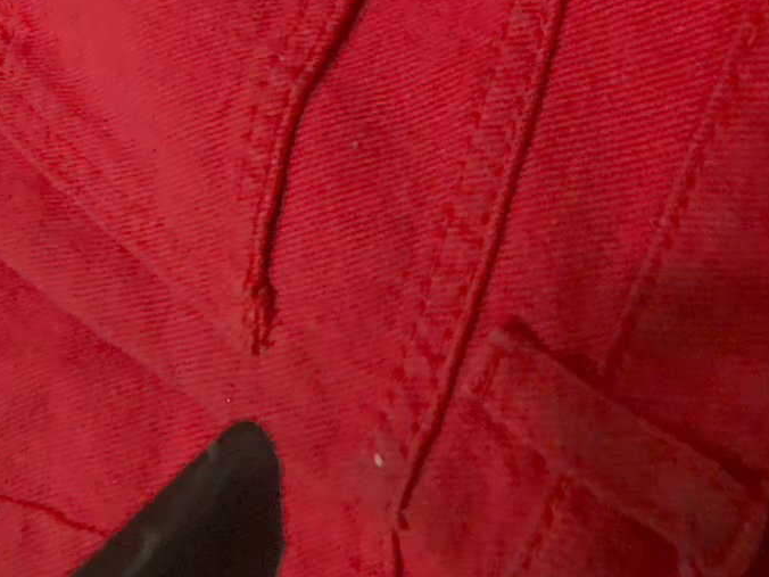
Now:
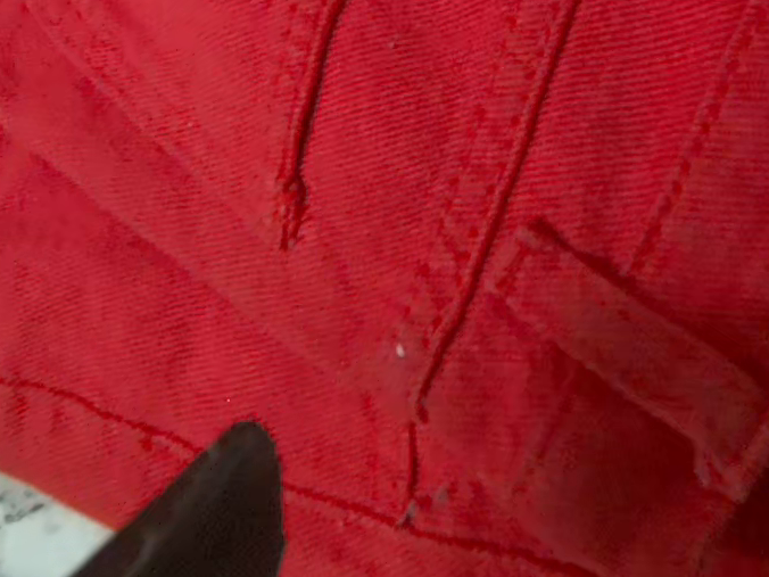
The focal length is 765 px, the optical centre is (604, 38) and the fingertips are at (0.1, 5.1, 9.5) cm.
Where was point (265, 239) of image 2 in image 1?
[236, 344]
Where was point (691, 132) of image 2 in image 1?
[661, 226]
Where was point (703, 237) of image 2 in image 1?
[677, 332]
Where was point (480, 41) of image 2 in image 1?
[446, 137]
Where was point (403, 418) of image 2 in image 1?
[385, 524]
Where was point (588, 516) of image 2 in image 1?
out of view
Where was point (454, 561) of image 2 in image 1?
out of view
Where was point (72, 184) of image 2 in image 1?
[32, 288]
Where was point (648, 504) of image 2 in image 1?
out of view
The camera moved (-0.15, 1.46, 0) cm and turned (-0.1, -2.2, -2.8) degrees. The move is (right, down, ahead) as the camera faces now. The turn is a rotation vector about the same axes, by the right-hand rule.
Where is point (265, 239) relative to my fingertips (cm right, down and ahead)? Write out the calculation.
In image 1: (236, 344)
Lens distortion: small, but non-square pixels can throw off triangulation
Estimated depth ≈ 15.1 cm
Right of the camera ≈ -6.7 cm
Down from the camera ≈ 3.7 cm
From the fingertips = (right, down, depth) - fingertips = (-6.7, 3.7, 15.1) - (0.1, 5.1, 9.5) = (-6.8, -1.4, 5.6) cm
Between the fingers? no
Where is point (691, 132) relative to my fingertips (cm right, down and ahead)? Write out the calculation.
In image 1: (661, 226)
Lens distortion: small
Corrected for the turn = (661, 226) rotated by (0.1, 2.2, 2.8) degrees = (681, 229)
Shift in y = 229 - 132 = 97 px
Pixels from centre = 229 - 38 = 191 px
Depth = (focal length × move down - pixels from centre × move ahead) / shift = (765 × 1.46 - 191 × 0) / 97 = (1116.9 - 0) / 97 = 1116.9 / 97 = 11.5 cm
Right of the camera = (x - centre x) × depth / focal length = (691 - 604) × 11.5 / 765 = 1.3 cm
Down from the camera = (y - centre y) × depth / focal length = (132 - 38) × 11.5 / 765 = 1.4 cm
From the fingertips = (right, down, depth) - fingertips = (1.3, 1.4, 11.5) - (0.1, 5.1, 9.5) = (1.2, -3.7, 2.0) cm
Between the fingers? no
